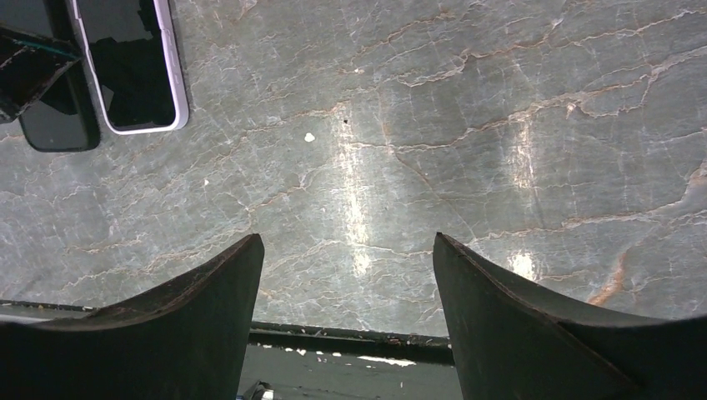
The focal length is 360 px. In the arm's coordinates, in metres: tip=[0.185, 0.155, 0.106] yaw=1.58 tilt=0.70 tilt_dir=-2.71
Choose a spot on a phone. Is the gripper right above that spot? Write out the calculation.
Phone: at (126, 29)
Where the gripper would land: (396, 191)
Offset right in the picture ≈ -0.196 m
Offset up in the picture ≈ 0.112 m
Picture right, in the arm's axes = (cos(yaw), sin(yaw)) = (cos(1.58), sin(1.58)) = (-0.009, 1.000)
Picture up, in the arm's axes = (-sin(yaw), cos(yaw)) = (-1.000, -0.009)
Move = offset right × picture right + offset up × picture up = -0.196 × (-0.009, 1.000) + 0.112 × (-1.000, -0.009) = (-0.110, -0.197) m
New position = tip + move = (0.185, 0.155) + (-0.110, -0.197) = (0.075, -0.042) m
Length of the move = √((-0.110)² + (-0.197)²) = 0.226 m
Lined up (within 0.02 m)? 0.226 ≥ 0.02, so no
